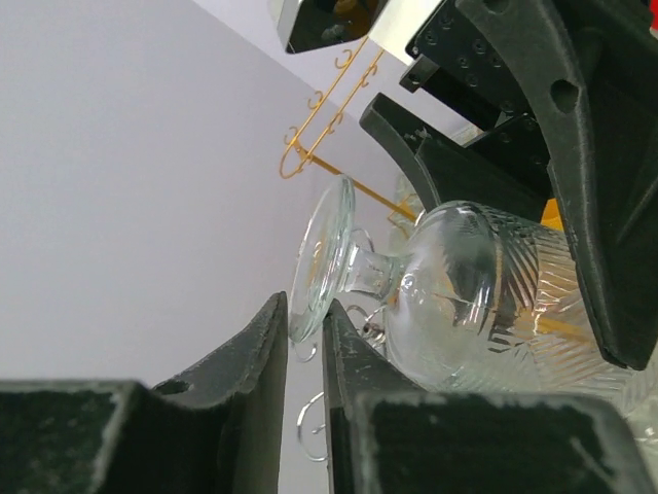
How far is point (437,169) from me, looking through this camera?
About 20.2 cm.
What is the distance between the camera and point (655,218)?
Roughly 13.4 cm.
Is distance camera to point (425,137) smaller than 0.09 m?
No
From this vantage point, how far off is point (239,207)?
It's 78.5 cm away.
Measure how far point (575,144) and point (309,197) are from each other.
Estimated: 77.8 cm.
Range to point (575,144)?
Approximately 12.6 cm.
